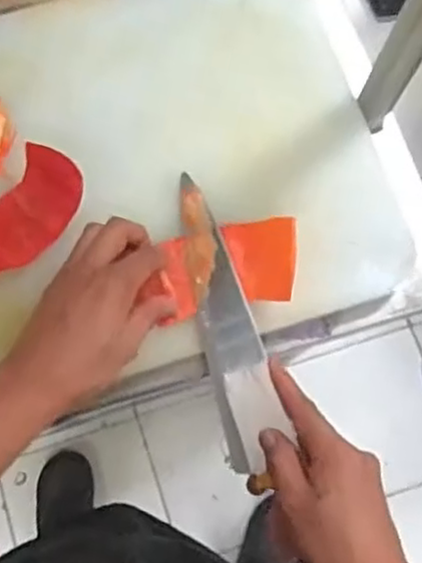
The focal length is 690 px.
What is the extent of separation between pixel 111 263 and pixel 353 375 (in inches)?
40.56

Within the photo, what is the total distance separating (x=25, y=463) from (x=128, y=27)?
3.306ft

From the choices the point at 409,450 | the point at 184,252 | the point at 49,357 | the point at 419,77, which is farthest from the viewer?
the point at 419,77

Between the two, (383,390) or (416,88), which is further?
(416,88)

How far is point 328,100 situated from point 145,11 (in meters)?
0.180

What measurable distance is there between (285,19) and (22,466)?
1.066m

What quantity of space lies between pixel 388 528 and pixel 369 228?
0.756 feet

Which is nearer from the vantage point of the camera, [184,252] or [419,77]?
[184,252]

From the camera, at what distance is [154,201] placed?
0.589 m

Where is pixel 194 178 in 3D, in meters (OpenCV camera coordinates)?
(-0.014, -0.089, 0.590)

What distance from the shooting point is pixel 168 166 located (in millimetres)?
595

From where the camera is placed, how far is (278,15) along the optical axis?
1.953 ft

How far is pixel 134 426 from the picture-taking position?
4.574 ft

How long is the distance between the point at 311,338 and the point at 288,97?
0.673 ft

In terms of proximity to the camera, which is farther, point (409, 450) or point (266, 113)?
point (409, 450)

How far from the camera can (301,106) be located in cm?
58.7

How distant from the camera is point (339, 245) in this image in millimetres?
569

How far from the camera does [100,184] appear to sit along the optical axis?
0.593 metres

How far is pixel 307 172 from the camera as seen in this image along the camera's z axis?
1.891 ft

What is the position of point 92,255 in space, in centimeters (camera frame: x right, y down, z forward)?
(-8.7, -1.9, 50.0)

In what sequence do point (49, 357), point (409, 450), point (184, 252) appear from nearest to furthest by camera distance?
point (49, 357)
point (184, 252)
point (409, 450)

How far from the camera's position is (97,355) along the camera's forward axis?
0.471 meters

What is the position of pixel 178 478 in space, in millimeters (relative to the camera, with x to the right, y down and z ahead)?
(-65, 388, 1367)
